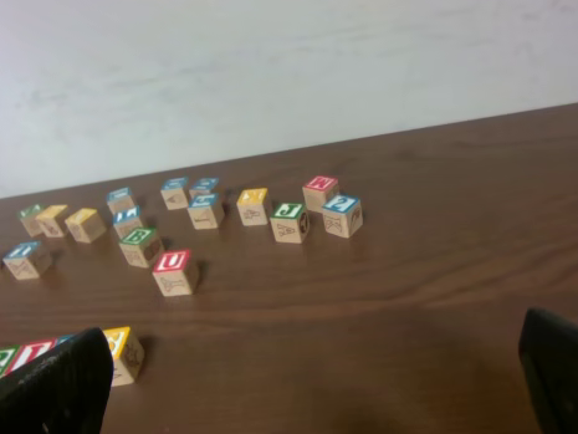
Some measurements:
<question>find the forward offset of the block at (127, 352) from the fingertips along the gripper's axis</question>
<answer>15.6cm</answer>
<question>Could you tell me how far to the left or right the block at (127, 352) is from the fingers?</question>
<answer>Left: 13.3cm</answer>
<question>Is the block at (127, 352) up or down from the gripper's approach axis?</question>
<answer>Down</answer>
